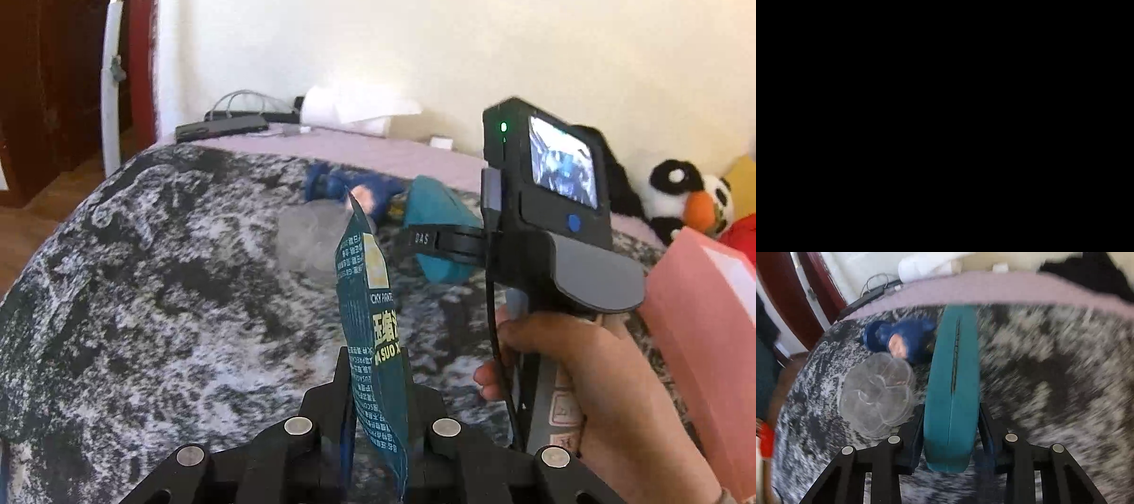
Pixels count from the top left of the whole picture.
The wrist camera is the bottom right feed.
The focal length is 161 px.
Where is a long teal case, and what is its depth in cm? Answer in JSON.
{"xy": [953, 370], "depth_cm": 10.4}
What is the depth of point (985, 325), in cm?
21.3
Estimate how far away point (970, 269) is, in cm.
41.0
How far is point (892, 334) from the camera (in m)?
0.18
